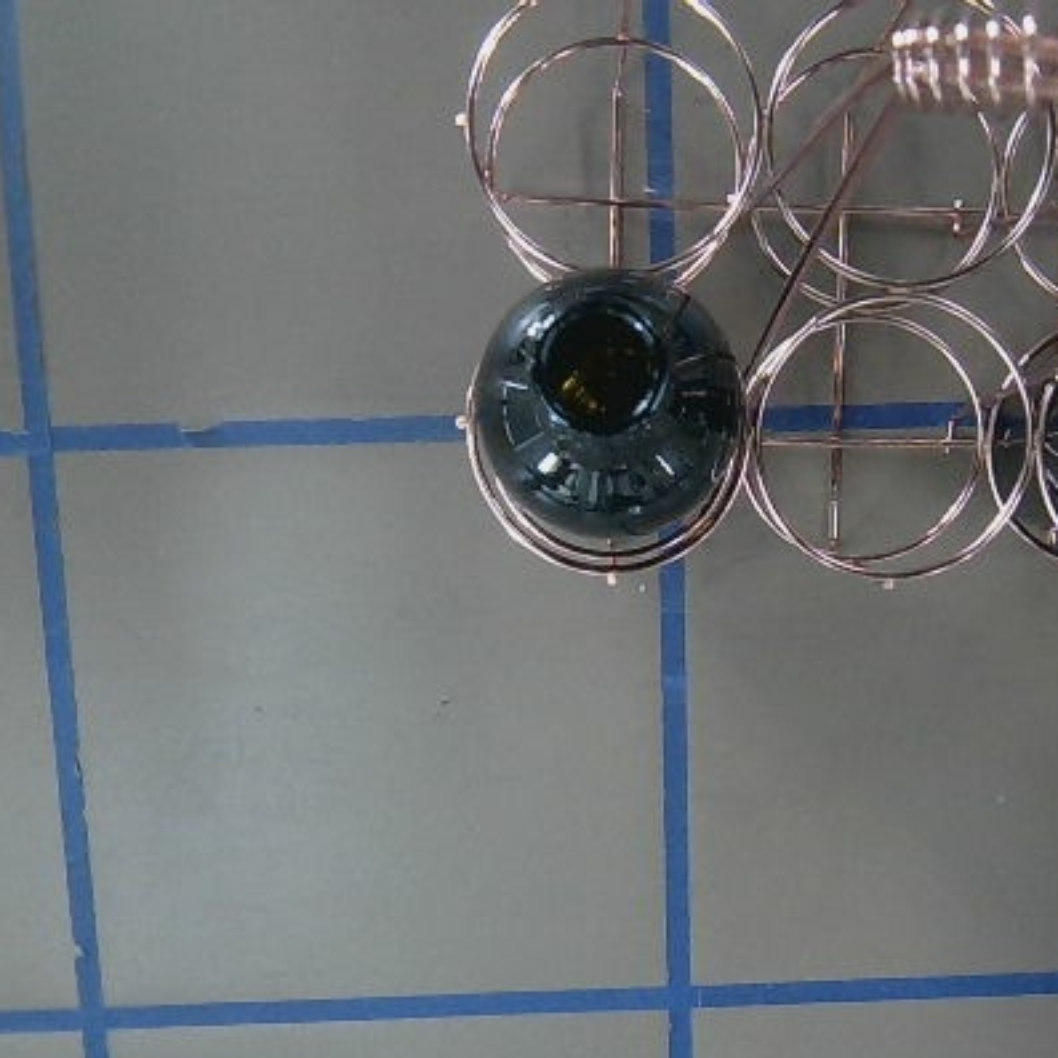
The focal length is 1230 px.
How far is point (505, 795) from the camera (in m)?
0.503
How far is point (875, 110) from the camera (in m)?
0.469
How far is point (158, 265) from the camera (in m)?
0.468
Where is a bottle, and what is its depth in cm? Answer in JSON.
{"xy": [608, 385], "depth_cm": 23.2}
